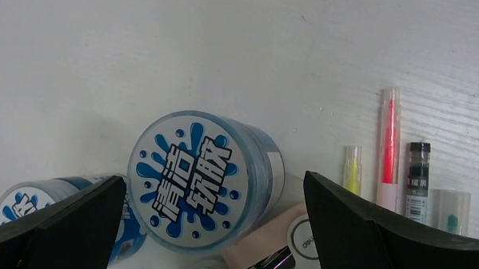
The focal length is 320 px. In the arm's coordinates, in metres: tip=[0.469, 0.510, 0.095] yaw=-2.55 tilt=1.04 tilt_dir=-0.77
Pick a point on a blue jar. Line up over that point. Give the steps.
Blue jar: pixel (205, 174)
Where the gripper would land: (213, 181)
Offset right in the picture ≈ 0.001 m
Offset up in the picture ≈ 0.003 m
Picture right, in the arm's axes = (cos(yaw), sin(yaw)) = (cos(-2.55), sin(-2.55)) = (-0.830, -0.558)
Picture up, in the arm's axes = (-sin(yaw), cos(yaw)) = (0.558, -0.830)
Move = offset right · picture right + offset up · picture up = 0.001 · (-0.830, -0.558) + 0.003 · (0.558, -0.830) = (0.001, -0.003) m
Target = tip + move = (0.469, 0.510) + (0.001, -0.003) = (0.470, 0.507) m
Length of the move = √(0.001² + (-0.003)²) = 0.003 m
Lined up before moving (within 0.02 m)? 0.003 < 0.02, so yes
